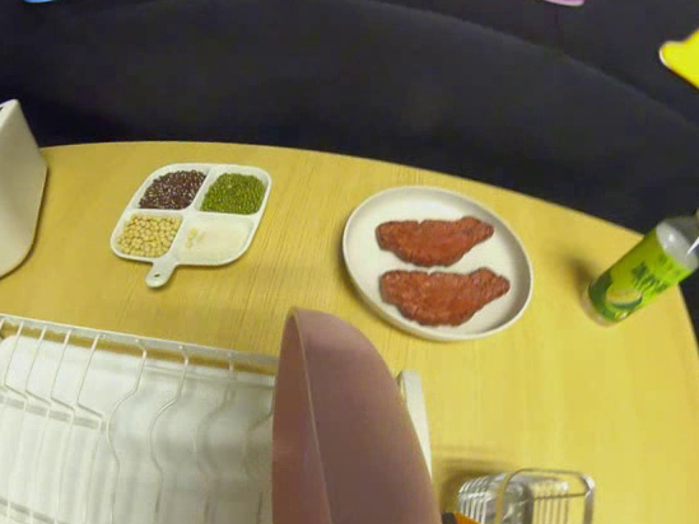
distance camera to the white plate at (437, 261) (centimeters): 42.1
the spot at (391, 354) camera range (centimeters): 35.5
